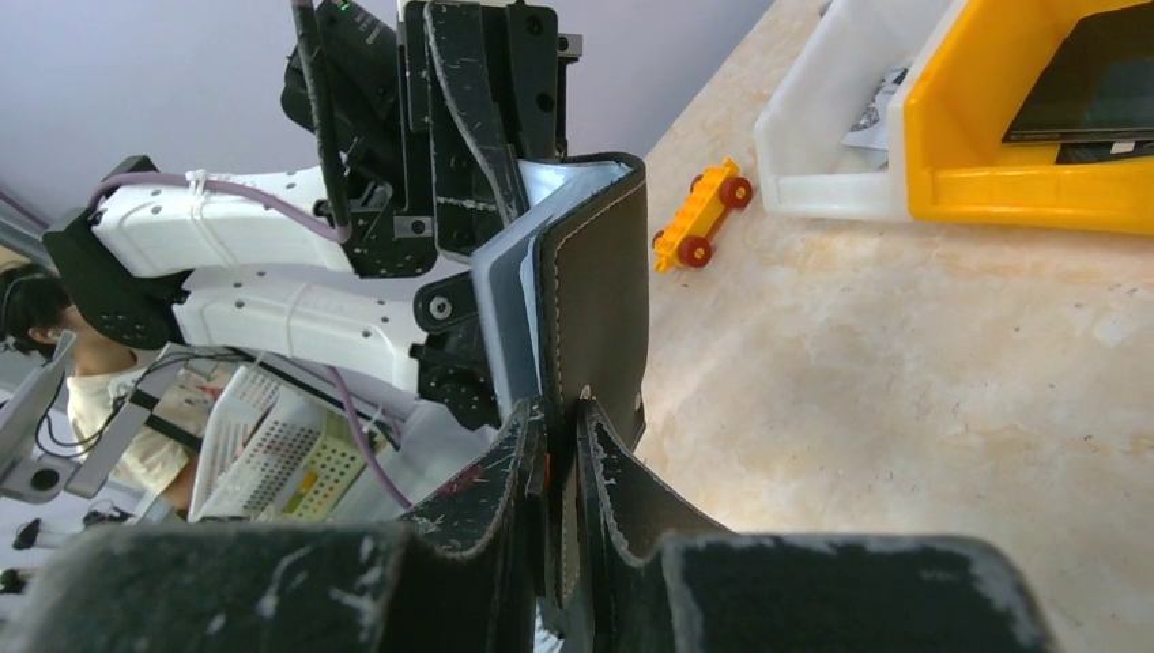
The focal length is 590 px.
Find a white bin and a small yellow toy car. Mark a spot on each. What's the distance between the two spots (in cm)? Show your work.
White bin: at (875, 34), depth ≈ 43.4 cm
Small yellow toy car: at (719, 189), depth ≈ 52.0 cm
Gap across the image ≈ 13.7 cm
Depth gap = 52.0 - 43.4 = 8.6 cm
Total distance = √(gap across the image² + depth gap²) = √(13.7² + 8.6²) = 16.2 cm
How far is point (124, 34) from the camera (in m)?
0.600
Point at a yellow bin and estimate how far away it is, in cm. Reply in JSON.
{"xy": [987, 182], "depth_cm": 29.8}
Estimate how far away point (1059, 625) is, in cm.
22.5
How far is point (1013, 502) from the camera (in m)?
0.256
